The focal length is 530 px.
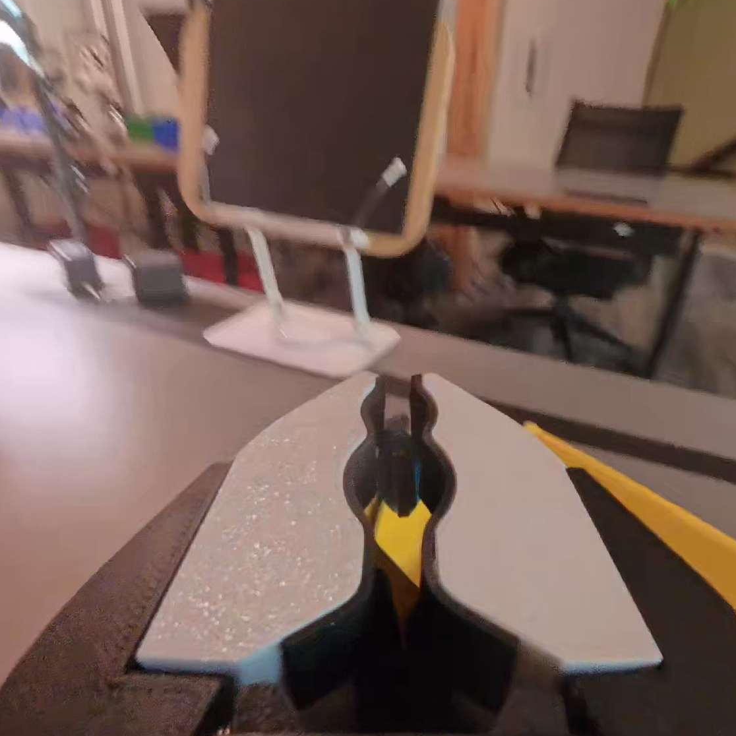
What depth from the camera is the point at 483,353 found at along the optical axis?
0.717 meters

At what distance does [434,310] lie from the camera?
2783mm

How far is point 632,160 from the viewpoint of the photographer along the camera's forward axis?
2.216 metres

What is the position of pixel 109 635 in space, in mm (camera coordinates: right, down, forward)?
(-32, 34, 66)

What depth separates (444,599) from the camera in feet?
0.225

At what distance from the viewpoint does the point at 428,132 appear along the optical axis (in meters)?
0.551

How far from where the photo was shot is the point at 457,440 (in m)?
0.100

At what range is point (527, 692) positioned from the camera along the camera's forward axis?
57 mm

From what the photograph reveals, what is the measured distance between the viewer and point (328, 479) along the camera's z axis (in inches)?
3.60

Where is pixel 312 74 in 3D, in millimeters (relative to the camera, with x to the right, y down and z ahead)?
(-54, -308, 601)

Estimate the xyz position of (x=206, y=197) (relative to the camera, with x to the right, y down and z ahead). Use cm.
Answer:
(-19.4, -20.5, 69.0)

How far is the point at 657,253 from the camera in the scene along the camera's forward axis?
1577 millimetres
